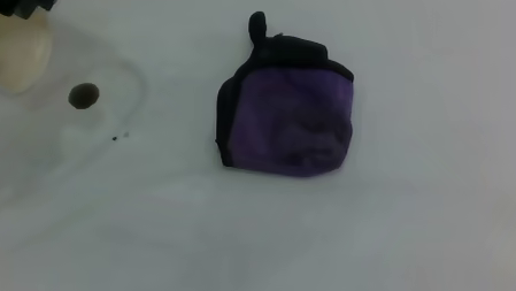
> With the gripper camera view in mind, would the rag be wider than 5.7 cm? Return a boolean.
True
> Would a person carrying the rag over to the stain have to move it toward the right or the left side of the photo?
Left
